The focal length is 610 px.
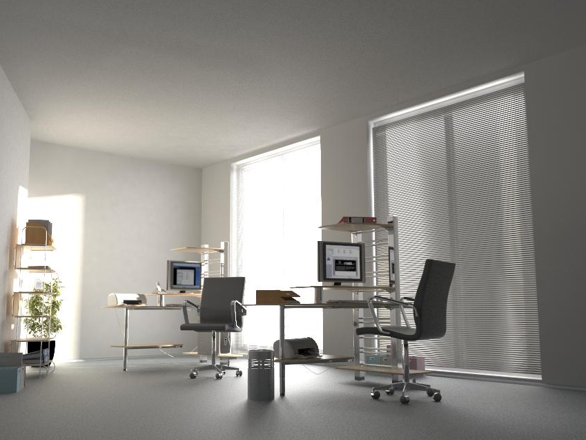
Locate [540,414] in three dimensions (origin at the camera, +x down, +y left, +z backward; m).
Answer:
(1.26, -1.61, -3.99)

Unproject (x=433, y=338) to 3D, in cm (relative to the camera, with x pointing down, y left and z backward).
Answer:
(91, -109, -473)

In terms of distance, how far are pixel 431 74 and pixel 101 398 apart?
14.0 feet

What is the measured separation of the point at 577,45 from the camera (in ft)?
18.0

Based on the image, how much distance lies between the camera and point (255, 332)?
8.71 metres

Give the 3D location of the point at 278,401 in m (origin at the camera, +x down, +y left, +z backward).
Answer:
(1.36, 0.11, -4.56)

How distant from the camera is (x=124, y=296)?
284 inches

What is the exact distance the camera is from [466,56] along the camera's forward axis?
5.71 metres

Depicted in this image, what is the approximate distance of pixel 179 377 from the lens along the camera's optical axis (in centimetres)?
624

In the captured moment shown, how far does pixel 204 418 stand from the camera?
3.84 metres

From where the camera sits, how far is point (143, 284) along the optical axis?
9.13 m

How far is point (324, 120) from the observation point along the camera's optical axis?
756 centimetres

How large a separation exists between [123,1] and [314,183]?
4.12 metres

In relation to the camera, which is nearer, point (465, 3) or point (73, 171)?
point (465, 3)

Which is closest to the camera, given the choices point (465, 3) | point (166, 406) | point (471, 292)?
point (166, 406)

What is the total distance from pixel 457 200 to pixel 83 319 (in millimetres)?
5312

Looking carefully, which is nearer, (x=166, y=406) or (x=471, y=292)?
(x=166, y=406)

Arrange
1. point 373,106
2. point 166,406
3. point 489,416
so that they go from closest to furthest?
point 489,416 < point 166,406 < point 373,106

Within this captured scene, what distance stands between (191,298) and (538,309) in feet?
18.4

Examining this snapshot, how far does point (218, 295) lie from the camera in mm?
6681

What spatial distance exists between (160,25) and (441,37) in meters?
2.37

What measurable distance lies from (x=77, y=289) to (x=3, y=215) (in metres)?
2.58

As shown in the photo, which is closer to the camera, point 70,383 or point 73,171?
point 70,383
